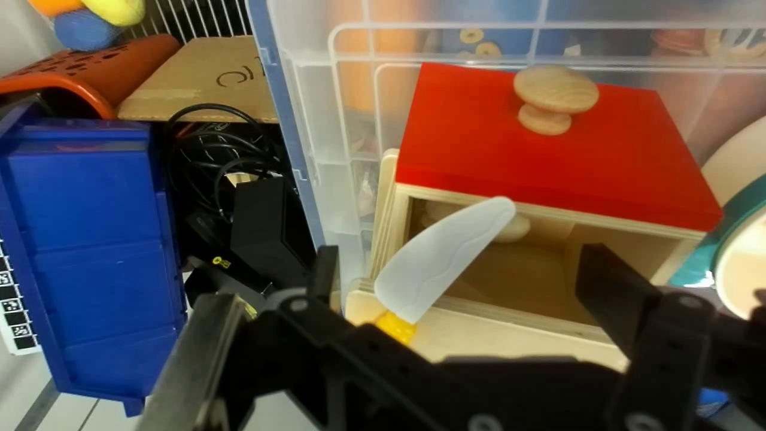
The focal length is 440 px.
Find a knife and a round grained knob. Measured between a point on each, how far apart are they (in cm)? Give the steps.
Knife: at (442, 258), depth: about 16.8 cm
Round grained knob: at (553, 90), depth: about 16.9 cm
Gap in the image plane: about 7.8 cm
Depth gap = 16.9 - 16.8 = 0.1 cm
Straight-line distance = sqrt(gap in the image plane^2 + depth gap^2) = sqrt(7.8^2 + 0.1^2) = 7.8 cm
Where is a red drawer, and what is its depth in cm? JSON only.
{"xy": [491, 150], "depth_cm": 17.3}
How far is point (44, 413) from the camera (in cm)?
67.7
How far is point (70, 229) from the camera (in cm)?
42.8
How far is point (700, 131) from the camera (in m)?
0.235
